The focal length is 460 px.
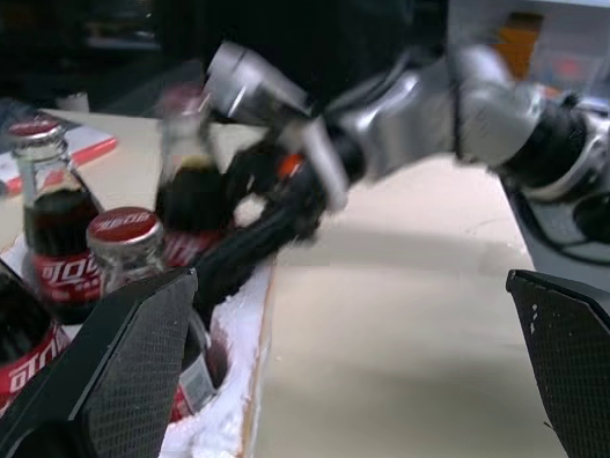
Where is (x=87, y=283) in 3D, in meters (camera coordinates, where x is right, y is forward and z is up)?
(-0.130, 0.272, -0.033)

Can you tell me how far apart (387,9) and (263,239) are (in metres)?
0.735

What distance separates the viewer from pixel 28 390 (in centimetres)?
5.9

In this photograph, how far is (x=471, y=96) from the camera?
298 mm

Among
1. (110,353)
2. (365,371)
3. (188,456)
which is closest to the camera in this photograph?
(110,353)

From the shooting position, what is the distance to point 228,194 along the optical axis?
0.292 metres

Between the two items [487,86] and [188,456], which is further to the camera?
[487,86]

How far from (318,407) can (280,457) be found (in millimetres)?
44

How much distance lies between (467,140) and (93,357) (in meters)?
0.295

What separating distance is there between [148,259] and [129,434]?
0.401ft

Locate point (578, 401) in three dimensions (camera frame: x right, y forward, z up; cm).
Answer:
(4.6, 7.5, -2.9)

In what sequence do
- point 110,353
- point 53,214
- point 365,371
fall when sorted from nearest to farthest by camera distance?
point 110,353, point 53,214, point 365,371

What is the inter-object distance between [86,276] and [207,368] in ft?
0.342

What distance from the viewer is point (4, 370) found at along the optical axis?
0.200m

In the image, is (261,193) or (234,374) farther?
(261,193)

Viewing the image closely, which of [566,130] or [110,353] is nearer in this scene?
[110,353]

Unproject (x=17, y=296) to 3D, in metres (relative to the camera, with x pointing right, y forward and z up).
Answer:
(-0.129, 0.205, -0.031)

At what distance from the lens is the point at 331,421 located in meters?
0.303

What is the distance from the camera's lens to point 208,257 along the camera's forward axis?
258 mm

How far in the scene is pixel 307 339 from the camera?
36.1cm

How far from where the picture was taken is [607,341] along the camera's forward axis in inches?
2.69

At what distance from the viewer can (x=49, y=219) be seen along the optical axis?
10.16 inches

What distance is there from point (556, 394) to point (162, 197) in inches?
9.74
